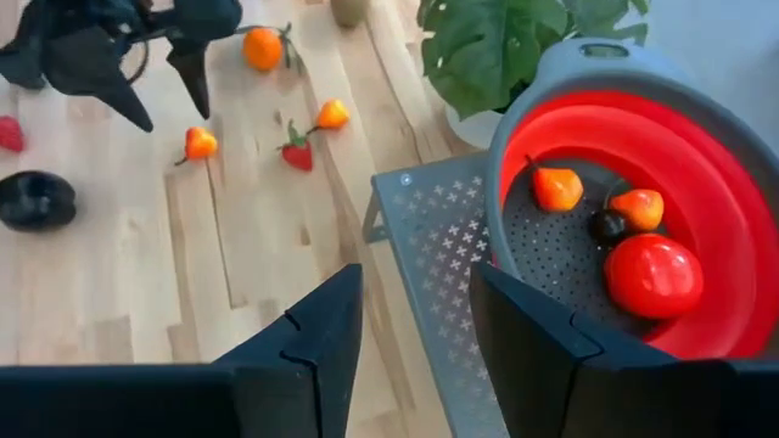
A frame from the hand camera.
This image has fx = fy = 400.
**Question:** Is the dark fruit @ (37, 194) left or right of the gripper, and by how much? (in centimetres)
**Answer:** Approximately 32.0 centimetres to the left.

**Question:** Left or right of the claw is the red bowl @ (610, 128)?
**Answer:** From what I can see, right.

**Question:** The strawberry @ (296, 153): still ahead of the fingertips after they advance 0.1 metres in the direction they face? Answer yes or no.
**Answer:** yes

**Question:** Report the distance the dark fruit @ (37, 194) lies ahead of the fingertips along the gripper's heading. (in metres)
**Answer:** Approx. 0.235 metres.

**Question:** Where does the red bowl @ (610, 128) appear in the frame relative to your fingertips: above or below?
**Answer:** In the frame, the red bowl @ (610, 128) is above the fingertips.

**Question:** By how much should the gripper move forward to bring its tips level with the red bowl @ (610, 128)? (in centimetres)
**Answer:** 18.6 centimetres along the approach axis.

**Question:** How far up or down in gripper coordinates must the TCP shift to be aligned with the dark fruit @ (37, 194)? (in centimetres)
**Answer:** It's 4.7 centimetres down.

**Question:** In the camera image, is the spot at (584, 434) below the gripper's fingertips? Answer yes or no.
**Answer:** Yes.

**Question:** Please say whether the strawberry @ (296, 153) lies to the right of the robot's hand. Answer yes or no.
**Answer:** no

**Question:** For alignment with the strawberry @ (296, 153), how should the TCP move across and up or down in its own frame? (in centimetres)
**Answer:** Go 10.6 centimetres to the left and 2.8 centimetres down.

